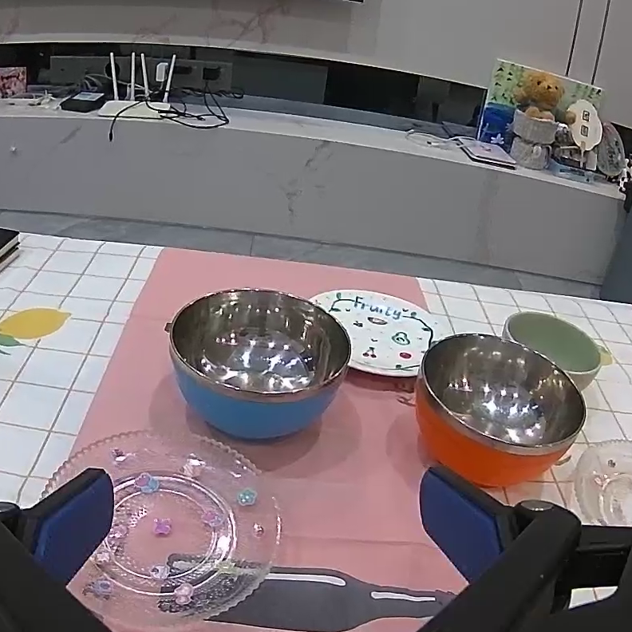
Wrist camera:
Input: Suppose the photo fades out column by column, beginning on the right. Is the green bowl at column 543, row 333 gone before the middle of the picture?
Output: Yes
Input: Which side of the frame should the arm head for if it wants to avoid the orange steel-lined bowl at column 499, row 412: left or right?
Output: Left
